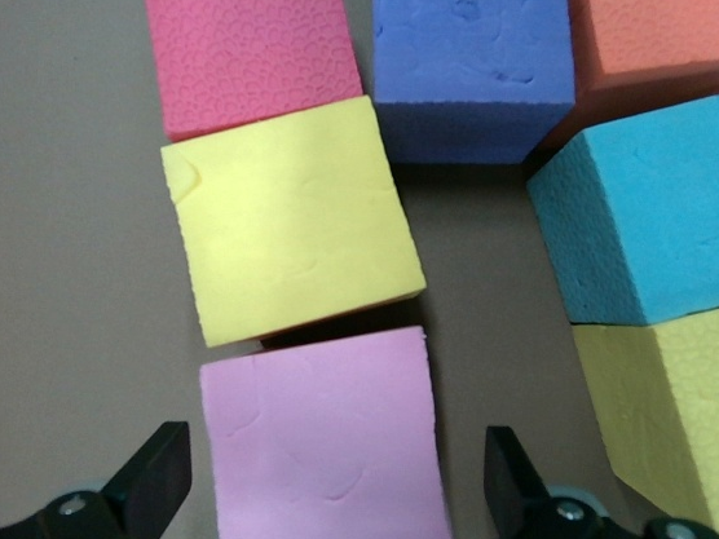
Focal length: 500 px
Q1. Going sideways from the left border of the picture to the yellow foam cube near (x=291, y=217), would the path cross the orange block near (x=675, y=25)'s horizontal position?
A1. No.

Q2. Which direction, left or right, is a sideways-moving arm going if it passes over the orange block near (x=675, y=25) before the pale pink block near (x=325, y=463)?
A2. Left.

